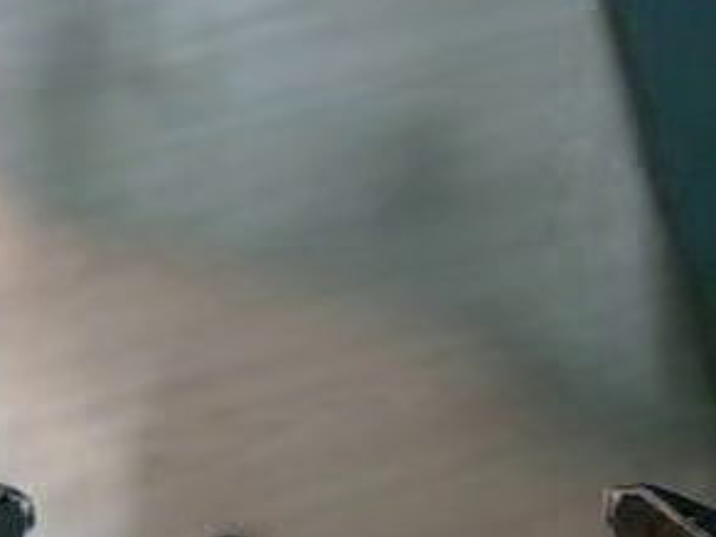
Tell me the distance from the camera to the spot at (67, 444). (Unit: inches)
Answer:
25.1 inches.
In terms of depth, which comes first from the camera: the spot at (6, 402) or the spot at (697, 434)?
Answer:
The spot at (6, 402).
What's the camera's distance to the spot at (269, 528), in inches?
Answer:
25.6 inches.
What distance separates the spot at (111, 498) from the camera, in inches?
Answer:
25.0 inches.
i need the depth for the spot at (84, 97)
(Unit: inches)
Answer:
27.5 inches.
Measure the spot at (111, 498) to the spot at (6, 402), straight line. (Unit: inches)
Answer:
3.7 inches.
